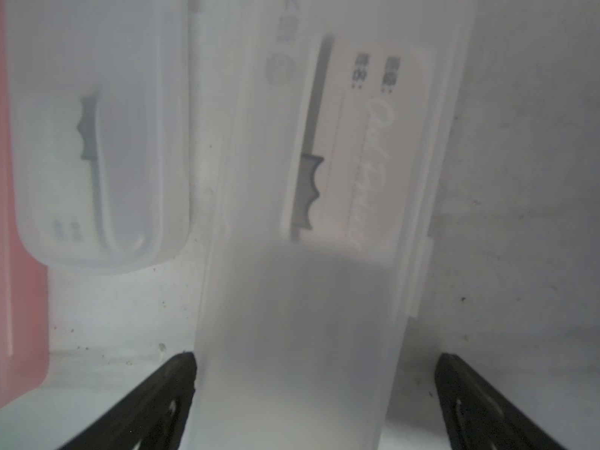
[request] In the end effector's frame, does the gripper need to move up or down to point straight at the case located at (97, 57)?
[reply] up
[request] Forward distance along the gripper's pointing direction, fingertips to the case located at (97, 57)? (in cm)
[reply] about 6 centimetres
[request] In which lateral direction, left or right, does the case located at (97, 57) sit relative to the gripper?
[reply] left
